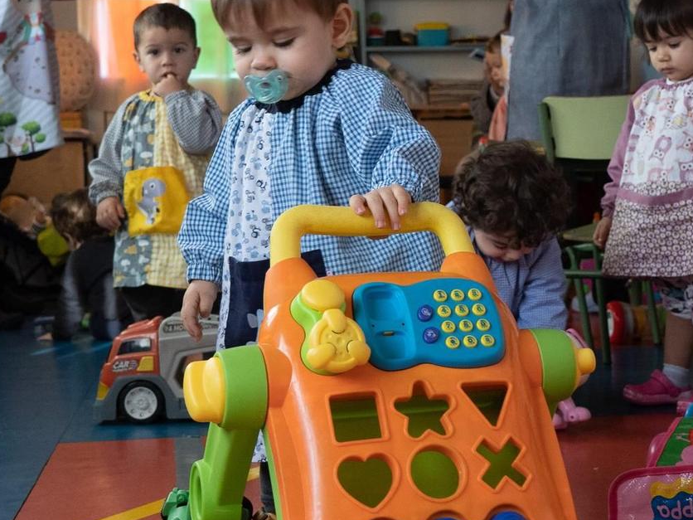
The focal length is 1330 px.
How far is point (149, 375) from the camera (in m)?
2.936
